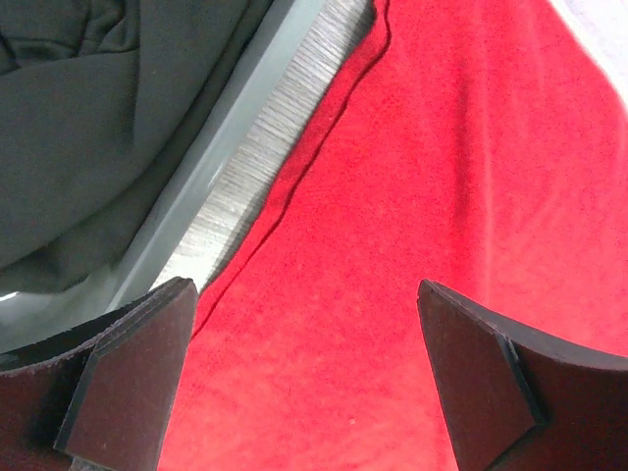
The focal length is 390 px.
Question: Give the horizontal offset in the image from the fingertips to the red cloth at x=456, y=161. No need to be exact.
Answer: The left/right gap between the gripper fingers and the red cloth measures 0.09 meters to the right.

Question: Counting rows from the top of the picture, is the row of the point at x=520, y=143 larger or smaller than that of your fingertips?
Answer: The row number is smaller for the point at x=520, y=143.

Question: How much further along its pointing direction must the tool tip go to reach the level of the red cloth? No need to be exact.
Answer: In the pointing direction, the distance still to close between the jaws and the red cloth is 0.10 meters.

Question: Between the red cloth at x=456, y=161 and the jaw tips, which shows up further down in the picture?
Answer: In the picture, the jaw tips appear further down.

